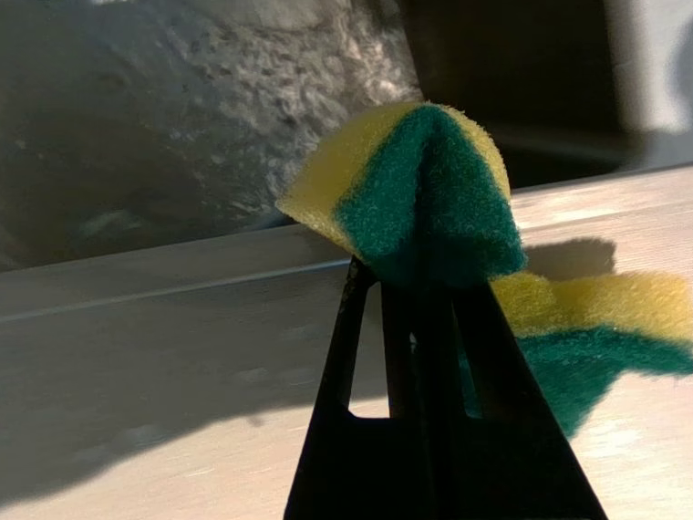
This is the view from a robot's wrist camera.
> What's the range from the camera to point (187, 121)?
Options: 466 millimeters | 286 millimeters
466 millimeters
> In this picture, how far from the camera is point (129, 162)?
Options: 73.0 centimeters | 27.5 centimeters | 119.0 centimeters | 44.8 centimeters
44.8 centimeters
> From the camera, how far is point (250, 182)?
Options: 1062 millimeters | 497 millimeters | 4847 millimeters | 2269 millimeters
497 millimeters
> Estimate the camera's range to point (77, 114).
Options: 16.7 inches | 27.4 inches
16.7 inches
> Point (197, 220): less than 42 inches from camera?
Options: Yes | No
Yes
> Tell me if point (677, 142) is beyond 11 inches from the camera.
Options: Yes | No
Yes
